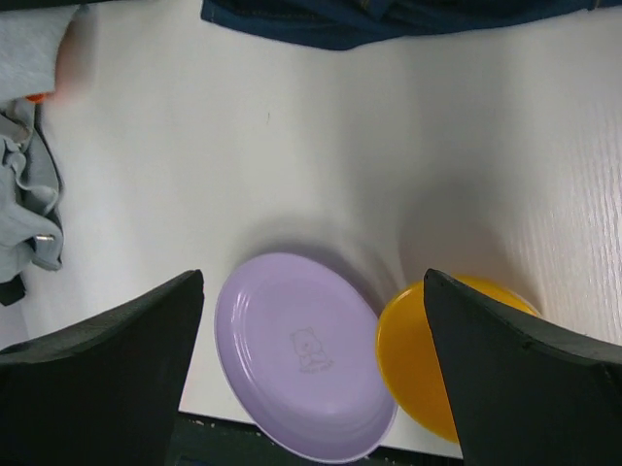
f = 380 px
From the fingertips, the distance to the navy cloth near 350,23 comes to 20 cm.
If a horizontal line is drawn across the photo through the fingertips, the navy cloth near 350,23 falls above it.
